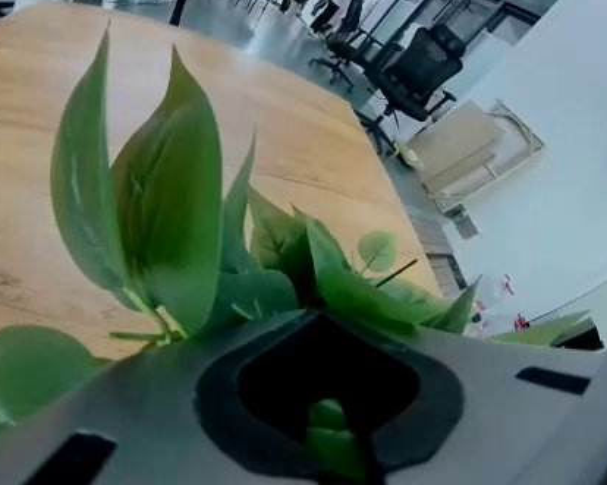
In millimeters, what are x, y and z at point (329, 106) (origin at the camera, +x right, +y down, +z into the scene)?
(72, -394, 561)

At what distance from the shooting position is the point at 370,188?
0.442m

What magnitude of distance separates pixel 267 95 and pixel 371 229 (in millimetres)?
361

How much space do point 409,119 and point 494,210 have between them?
52.46 inches

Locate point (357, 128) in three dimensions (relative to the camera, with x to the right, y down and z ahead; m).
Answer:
(0.158, -0.335, 0.583)

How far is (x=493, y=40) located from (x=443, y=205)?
8.818 feet

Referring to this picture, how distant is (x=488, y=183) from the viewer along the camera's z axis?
1.676m

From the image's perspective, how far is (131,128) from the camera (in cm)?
21.8

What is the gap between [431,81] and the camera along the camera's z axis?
144.8 cm

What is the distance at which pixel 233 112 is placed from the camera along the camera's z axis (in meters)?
0.334

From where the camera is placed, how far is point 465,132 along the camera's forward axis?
180.3 cm

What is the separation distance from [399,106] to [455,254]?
1565 mm

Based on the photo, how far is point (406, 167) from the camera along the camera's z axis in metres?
2.082

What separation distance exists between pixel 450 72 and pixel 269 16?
134.75 inches

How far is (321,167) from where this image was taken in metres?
0.388

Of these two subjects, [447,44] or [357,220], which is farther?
[447,44]

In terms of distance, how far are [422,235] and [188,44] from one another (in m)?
1.873

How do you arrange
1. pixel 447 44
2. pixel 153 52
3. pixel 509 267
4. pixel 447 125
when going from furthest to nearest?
pixel 447 125 → pixel 509 267 → pixel 447 44 → pixel 153 52

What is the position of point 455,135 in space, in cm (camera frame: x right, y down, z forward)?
(164.1, -110.2, 188.6)

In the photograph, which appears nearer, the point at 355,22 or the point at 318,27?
the point at 355,22

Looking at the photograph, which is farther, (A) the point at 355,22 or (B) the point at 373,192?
(A) the point at 355,22

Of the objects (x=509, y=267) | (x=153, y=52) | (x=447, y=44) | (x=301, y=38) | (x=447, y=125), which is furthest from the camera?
(x=301, y=38)

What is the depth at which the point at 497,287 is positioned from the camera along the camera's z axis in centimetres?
168.6
